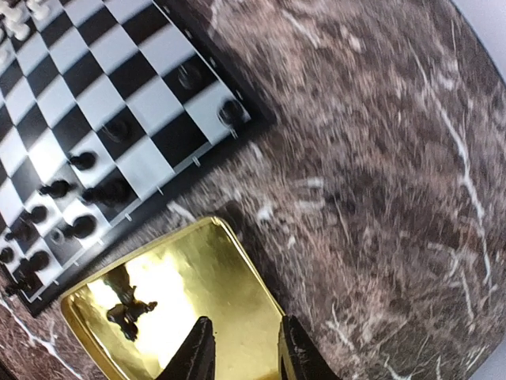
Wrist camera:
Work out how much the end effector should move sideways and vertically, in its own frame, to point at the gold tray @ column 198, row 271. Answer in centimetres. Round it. 4cm to the left / 5cm down
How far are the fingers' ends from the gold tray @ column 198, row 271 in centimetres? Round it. 11cm
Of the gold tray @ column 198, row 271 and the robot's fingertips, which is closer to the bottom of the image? the robot's fingertips
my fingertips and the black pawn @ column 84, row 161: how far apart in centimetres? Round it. 16cm
